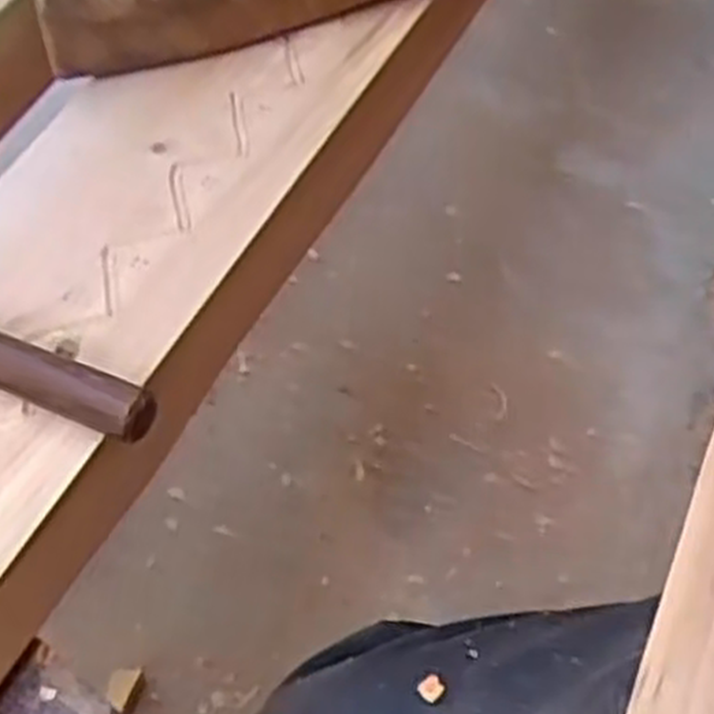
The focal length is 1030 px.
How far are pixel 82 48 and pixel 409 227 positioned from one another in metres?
0.792

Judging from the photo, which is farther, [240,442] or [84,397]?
[240,442]

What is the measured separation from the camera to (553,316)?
3.747 ft

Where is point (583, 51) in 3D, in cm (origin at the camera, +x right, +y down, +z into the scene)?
(29.9, -40.4, 132.7)

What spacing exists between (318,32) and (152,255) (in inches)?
5.55

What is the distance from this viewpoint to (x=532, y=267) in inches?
46.68

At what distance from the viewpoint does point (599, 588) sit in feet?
3.030

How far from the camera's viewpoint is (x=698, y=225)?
1226mm

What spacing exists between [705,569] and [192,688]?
0.669m

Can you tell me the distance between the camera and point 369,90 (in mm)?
448

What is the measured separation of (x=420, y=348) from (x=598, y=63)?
0.497 metres

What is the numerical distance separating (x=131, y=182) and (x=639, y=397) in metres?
0.784

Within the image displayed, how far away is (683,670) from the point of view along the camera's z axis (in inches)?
11.68

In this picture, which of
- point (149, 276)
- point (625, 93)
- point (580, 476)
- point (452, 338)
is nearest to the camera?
point (149, 276)

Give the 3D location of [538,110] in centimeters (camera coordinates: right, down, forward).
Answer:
(23.4, -31.9, 130.3)

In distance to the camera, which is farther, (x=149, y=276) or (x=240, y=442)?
(x=240, y=442)

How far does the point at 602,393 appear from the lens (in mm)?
1082

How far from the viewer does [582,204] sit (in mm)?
1239

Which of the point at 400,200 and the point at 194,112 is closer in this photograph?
the point at 194,112

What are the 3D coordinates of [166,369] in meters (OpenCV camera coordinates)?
(-0.065, 0.004, 0.354)

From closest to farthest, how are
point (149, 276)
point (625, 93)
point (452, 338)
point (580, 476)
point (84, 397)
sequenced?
point (84, 397), point (149, 276), point (580, 476), point (452, 338), point (625, 93)

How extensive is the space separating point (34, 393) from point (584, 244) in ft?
3.143

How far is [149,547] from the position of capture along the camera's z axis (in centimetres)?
96.9
